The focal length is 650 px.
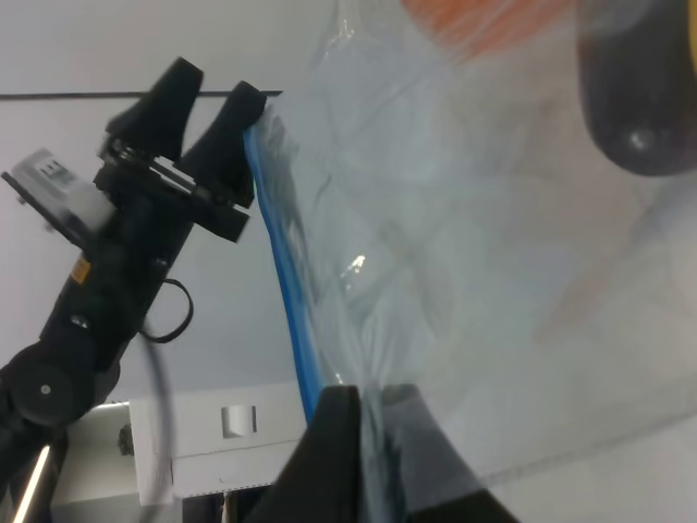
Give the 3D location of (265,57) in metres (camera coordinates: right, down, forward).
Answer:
(-0.098, -0.253, 0.799)

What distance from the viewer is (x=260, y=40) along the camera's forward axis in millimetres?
788

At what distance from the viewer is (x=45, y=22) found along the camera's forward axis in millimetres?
754

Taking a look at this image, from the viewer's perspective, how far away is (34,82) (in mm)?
793

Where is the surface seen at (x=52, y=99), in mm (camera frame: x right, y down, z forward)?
(-357, -202, 807)

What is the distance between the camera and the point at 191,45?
0.78 metres

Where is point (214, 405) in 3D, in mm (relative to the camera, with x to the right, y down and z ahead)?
(-298, 315, 1484)

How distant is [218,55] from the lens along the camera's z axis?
0.79 metres

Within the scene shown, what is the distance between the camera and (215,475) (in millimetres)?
1563

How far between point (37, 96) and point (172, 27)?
0.19 metres

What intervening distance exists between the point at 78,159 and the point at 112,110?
0.258 ft

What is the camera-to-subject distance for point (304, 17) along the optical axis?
77.9 cm

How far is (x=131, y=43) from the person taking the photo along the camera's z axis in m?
0.78

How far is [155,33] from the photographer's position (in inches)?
30.44
